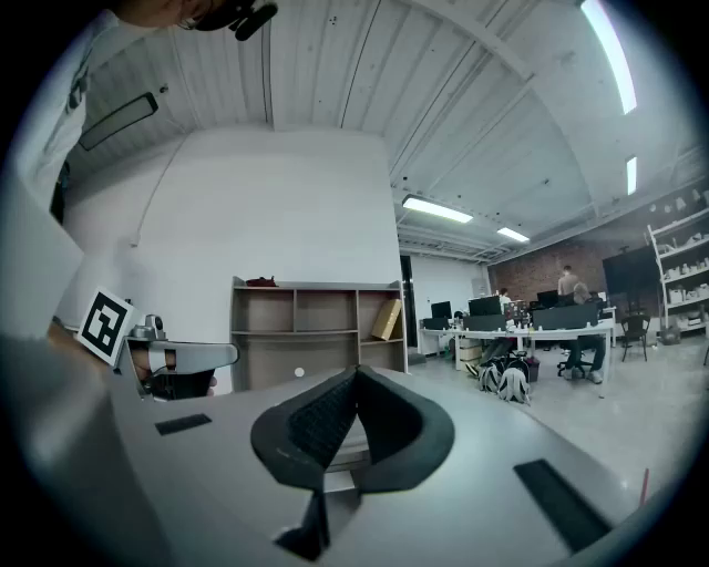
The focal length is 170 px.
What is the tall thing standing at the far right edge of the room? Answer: It is a white shelving unit with many small items on it.
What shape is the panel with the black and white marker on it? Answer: Square
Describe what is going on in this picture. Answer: This is a wide fisheye view of a bright workspace, with a black gripper in front and a low open shelf against a white wall. Someone stands close by on the left near another device with a black and white marker. In the background on the right, people are at desks with monitors, in front of a brick wall.
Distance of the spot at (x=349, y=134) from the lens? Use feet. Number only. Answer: 4.2
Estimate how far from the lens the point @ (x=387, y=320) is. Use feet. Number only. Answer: 2.8
